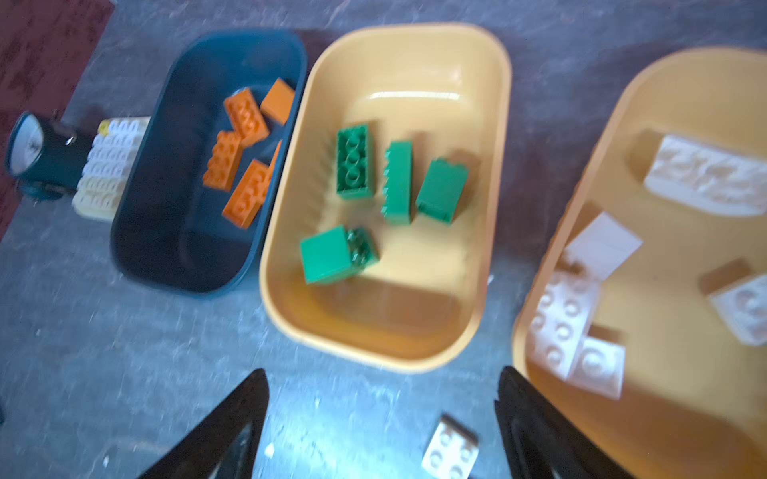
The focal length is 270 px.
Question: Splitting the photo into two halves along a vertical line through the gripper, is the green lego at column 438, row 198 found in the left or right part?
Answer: right

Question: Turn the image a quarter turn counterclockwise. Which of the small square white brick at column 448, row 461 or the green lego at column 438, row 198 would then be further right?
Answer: the small square white brick

